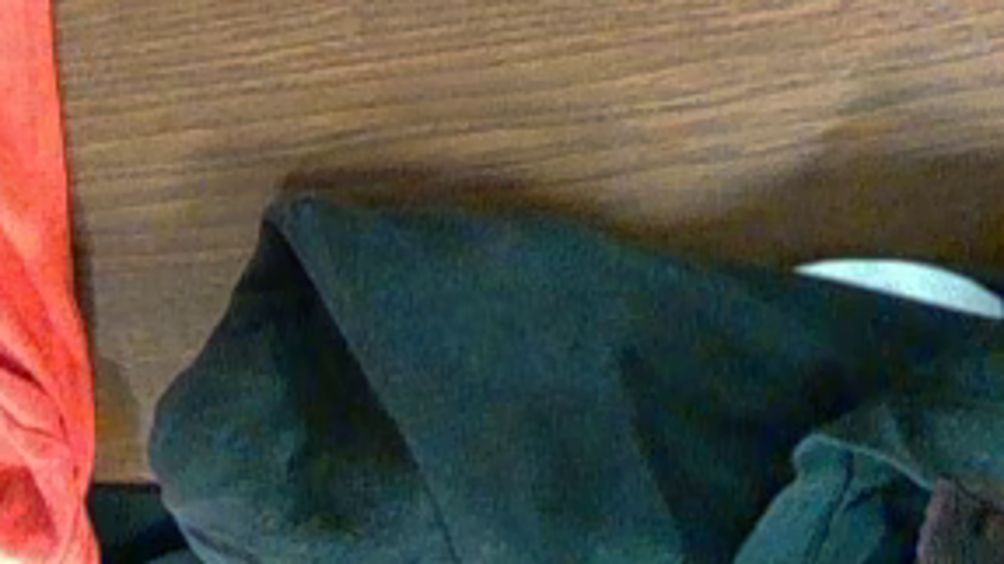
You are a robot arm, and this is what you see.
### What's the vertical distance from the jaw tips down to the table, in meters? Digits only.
0.201

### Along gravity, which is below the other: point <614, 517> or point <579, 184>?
point <579, 184>

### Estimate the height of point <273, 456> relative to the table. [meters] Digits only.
0.054

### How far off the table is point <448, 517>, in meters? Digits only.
0.057

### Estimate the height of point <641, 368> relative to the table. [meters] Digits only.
0.029

